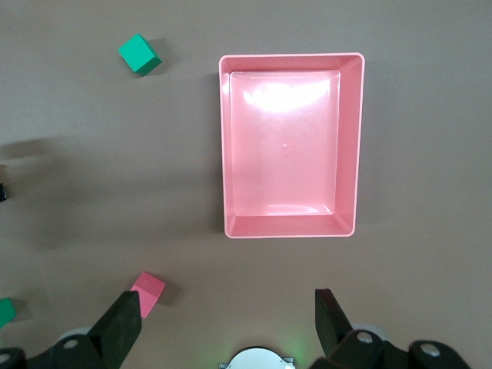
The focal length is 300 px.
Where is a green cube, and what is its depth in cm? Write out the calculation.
Pixel: (137, 51)
Edges: (128, 64), (151, 46)
Apparent span = sqrt((151 - 128)^2 + (64 - 46)^2) = 29 px
Actual span ≈ 5.2 cm
Depth = focal length * actual span / apparent span = 300 * 5.2 / 29 = 53.8 cm
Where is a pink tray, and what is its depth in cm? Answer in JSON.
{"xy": [290, 108], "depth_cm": 59.8}
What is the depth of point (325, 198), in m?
0.641
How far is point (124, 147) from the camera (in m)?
0.621
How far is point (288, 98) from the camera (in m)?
0.594
